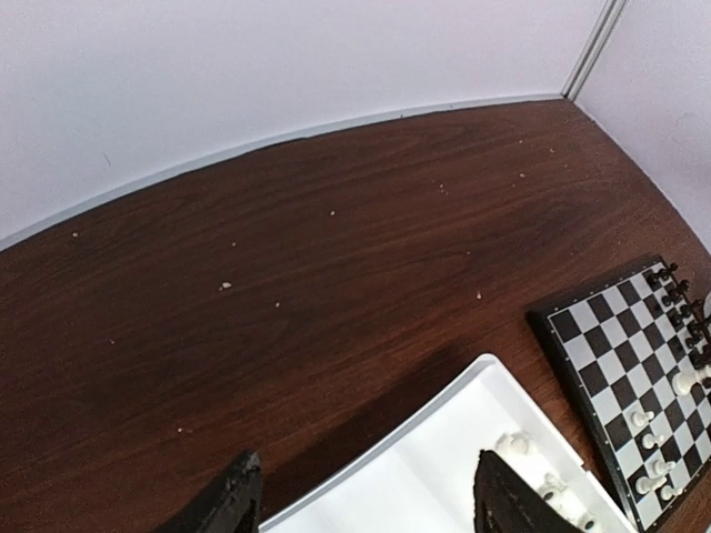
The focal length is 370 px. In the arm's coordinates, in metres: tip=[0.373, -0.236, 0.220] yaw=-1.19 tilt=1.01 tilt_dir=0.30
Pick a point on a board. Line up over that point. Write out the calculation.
Board: pixel (616, 349)
Going straight down, the gripper lands at: (339, 485)
Gap right in the picture ~ 0.294 m
Gap up in the picture ~ 0.117 m
Picture right, in the arm's axes = (cos(yaw), sin(yaw)) = (cos(-1.19), sin(-1.19)) = (0.372, -0.928)
Picture up, in the arm's axes = (-sin(yaw), cos(yaw)) = (0.928, 0.372)
Move = gap right * picture right + gap up * picture up = 0.294 * (0.372, -0.928) + 0.117 * (0.928, 0.372) = (0.218, -0.229) m
Goal = tip + move = (0.373, -0.236) + (0.218, -0.229) = (0.591, -0.465) m
Distance to move = sqrt(0.218**2 + (-0.229)**2) = 0.316 m
Lined up already (within 0.02 m)? 0.316 >= 0.02, so no
